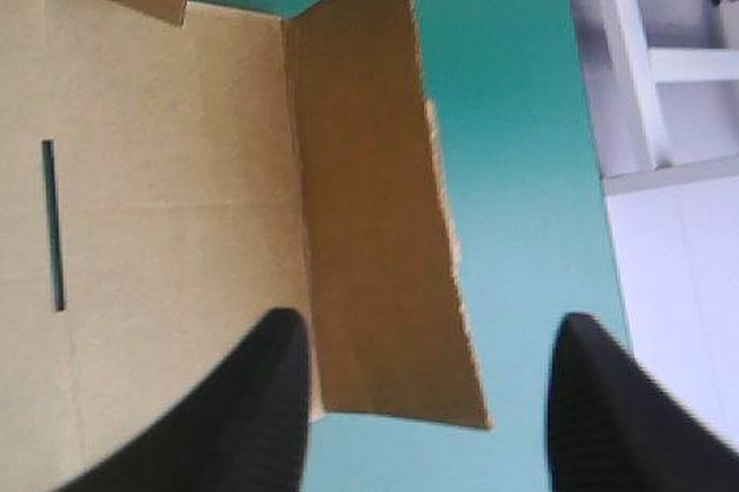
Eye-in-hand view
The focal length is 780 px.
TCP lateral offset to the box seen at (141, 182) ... Left 0.107 m.
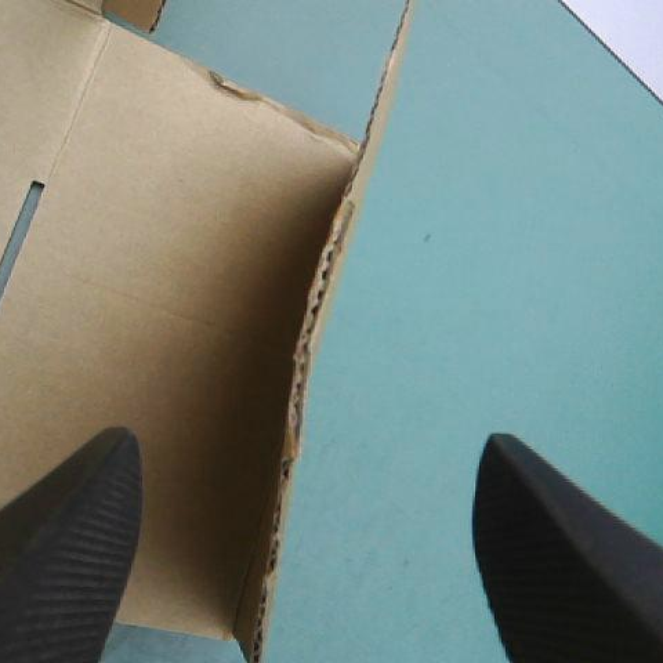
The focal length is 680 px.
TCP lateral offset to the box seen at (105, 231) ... Left 0.065 m.
